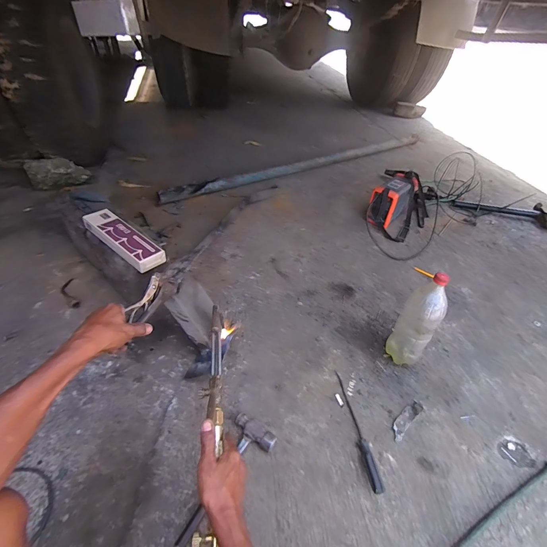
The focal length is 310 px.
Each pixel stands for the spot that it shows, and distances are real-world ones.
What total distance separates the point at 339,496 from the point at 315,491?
51 millimetres

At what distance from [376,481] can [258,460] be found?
25.7cm

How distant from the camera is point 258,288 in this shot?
104.2 centimetres

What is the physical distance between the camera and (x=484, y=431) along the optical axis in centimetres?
76.9

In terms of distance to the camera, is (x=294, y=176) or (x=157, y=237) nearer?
(x=157, y=237)

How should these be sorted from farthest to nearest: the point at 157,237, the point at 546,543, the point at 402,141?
the point at 402,141
the point at 157,237
the point at 546,543

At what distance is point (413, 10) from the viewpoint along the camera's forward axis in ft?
6.11

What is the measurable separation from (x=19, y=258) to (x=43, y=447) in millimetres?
703

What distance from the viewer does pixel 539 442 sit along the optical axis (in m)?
0.75

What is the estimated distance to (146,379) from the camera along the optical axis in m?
0.80

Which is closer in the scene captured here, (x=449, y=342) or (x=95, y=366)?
(x=95, y=366)

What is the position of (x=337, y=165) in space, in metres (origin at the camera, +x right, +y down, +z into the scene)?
(0.352, -0.593, 1.705)

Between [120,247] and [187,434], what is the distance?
0.51 meters

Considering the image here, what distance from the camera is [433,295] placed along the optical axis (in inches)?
28.58

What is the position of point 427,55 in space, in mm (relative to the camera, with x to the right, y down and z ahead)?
(1042, -1472, 2106)

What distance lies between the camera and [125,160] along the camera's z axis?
5.233 ft

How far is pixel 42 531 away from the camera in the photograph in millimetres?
597

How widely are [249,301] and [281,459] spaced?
456mm

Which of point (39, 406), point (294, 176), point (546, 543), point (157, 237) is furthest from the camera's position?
point (294, 176)

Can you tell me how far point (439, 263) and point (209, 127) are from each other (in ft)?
5.00

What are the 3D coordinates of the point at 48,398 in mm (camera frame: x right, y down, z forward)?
(-298, 165, 412)

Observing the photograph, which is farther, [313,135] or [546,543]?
[313,135]

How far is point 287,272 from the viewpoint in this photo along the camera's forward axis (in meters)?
1.11
